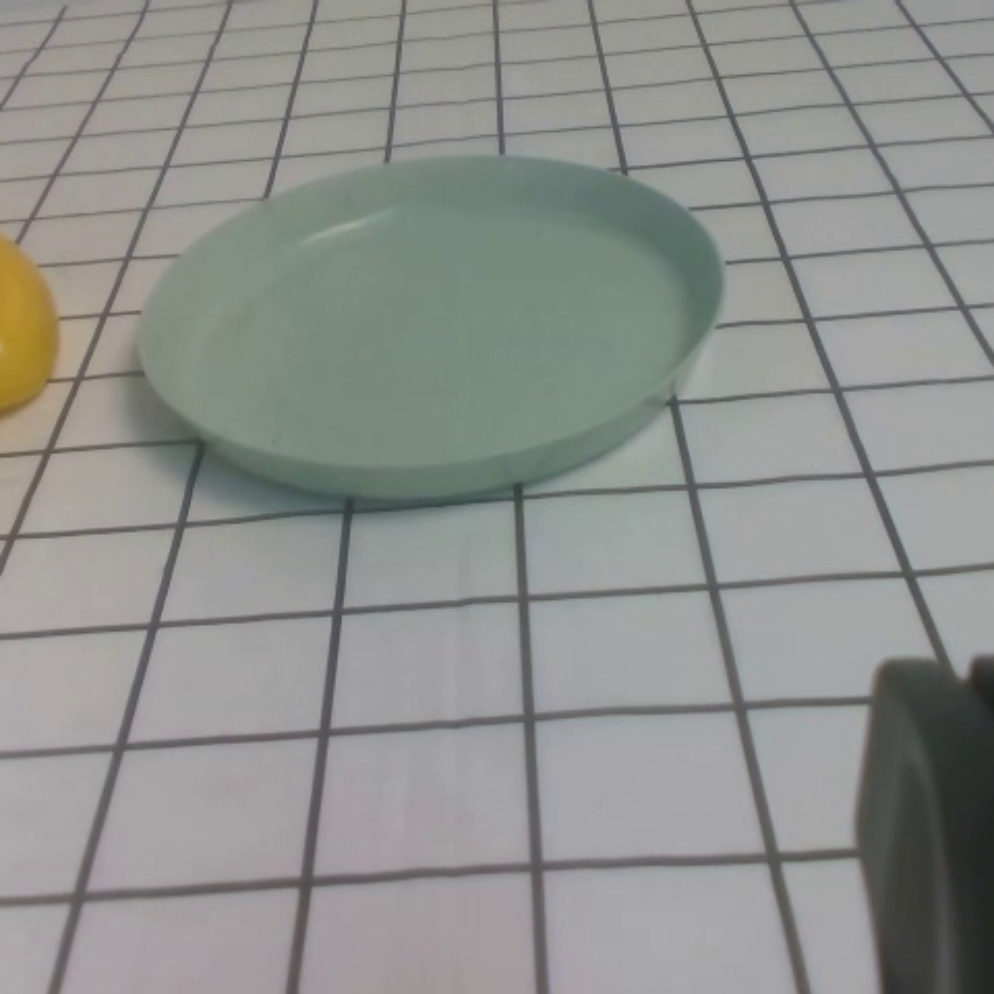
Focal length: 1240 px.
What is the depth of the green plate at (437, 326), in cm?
39.2
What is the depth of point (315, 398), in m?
0.386
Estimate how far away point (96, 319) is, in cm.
44.8
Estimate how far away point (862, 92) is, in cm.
56.0
